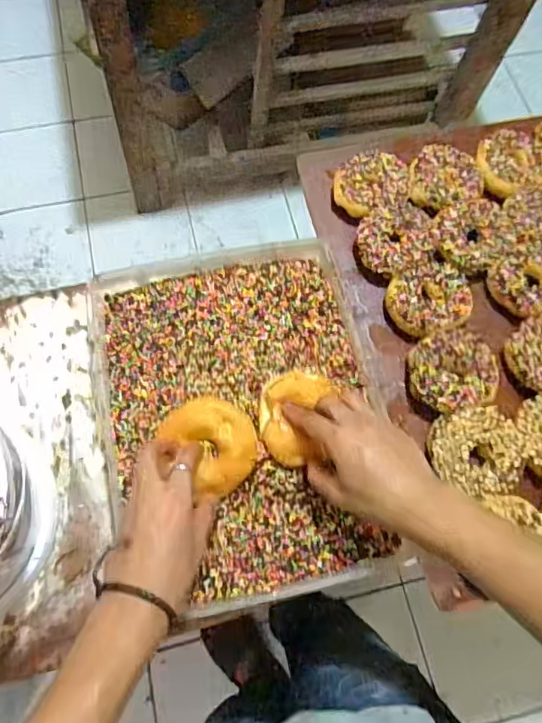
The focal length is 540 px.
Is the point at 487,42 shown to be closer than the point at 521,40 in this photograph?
Yes

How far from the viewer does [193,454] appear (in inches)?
21.05

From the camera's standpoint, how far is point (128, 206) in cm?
161.3

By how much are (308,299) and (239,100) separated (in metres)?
0.947

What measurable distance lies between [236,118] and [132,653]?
4.531 feet

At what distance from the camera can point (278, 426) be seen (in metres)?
0.550

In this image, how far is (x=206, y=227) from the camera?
5.259ft

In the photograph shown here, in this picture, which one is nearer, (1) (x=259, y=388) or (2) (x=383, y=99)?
(1) (x=259, y=388)

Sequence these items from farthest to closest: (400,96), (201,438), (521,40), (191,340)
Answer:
(521,40), (400,96), (191,340), (201,438)

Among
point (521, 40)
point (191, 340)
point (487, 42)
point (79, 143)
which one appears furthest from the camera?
point (521, 40)

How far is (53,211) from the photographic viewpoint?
1.589 metres

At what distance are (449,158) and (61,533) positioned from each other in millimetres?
657

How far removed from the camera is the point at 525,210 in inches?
27.25

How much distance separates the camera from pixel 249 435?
21.65 inches

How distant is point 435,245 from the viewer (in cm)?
67.2

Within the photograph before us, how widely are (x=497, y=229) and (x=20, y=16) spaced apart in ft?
7.061

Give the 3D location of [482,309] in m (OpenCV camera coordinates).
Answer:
(0.249, -0.064, 0.652)

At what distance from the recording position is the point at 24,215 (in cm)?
158.1

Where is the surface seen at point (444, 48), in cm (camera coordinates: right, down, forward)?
(47.6, -86.3, 143.8)

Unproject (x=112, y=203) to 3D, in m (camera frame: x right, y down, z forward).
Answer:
(-0.490, -0.490, 1.610)

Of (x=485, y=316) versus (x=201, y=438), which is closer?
(x=201, y=438)

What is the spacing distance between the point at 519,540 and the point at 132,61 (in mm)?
1123

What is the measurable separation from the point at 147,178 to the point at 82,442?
43.37 inches
